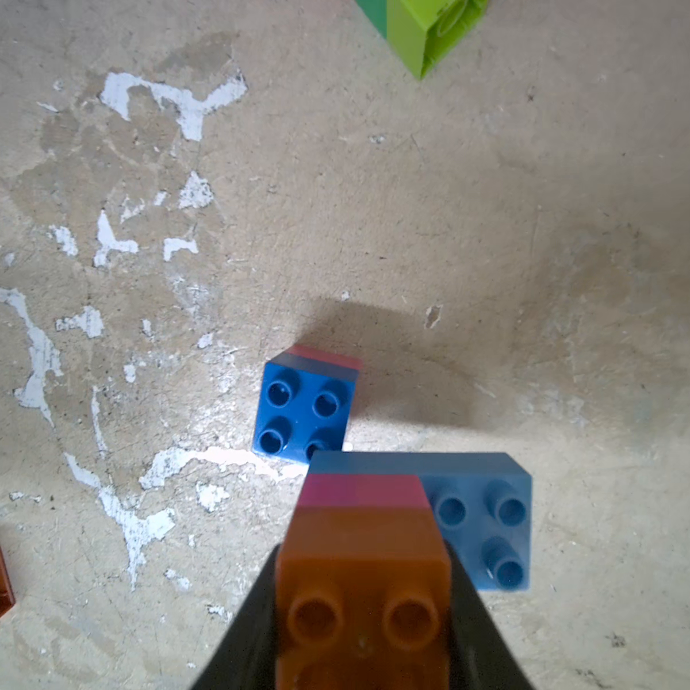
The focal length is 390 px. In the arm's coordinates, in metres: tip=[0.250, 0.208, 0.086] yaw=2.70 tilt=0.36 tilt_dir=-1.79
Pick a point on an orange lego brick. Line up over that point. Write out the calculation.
Orange lego brick: pixel (364, 562)
Where the gripper would land: (358, 565)
Offset right in the picture ≈ 0.003 m
Offset up in the picture ≈ 0.018 m
Picture right, in the arm's axes = (cos(yaw), sin(yaw)) = (cos(2.70), sin(2.70)) = (-0.904, 0.427)
Picture up, in the arm's axes = (-sin(yaw), cos(yaw)) = (-0.427, -0.904)
Move = offset right × picture right + offset up × picture up = 0.003 × (-0.904, 0.427) + 0.018 × (-0.427, -0.904) = (-0.010, -0.015) m
Target = tip + move = (0.250, 0.208) + (-0.010, -0.015) = (0.240, 0.193) m
Length of the move = √((-0.010)² + (-0.015)²) = 0.018 m
Lined up before the move (within 0.02 m)? 0.018 < 0.02, so yes
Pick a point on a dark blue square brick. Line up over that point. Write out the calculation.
Dark blue square brick: pixel (306, 394)
Where the gripper would land: (358, 565)
Offset right in the picture ≈ -0.020 m
Offset up in the picture ≈ 0.031 m
Picture right, in the arm's axes = (cos(yaw), sin(yaw)) = (cos(2.70), sin(2.70)) = (-0.904, 0.427)
Picture up, in the arm's axes = (-sin(yaw), cos(yaw)) = (-0.427, -0.904)
Move = offset right × picture right + offset up × picture up = -0.020 × (-0.904, 0.427) + 0.031 × (-0.427, -0.904) = (0.005, -0.037) m
Target = tip + move = (0.250, 0.208) + (0.005, -0.037) = (0.255, 0.171) m
Length of the move = √(0.005² + (-0.037)²) = 0.037 m
Lined up before the move (within 0.02 m)? 0.037 ≥ 0.02, so no
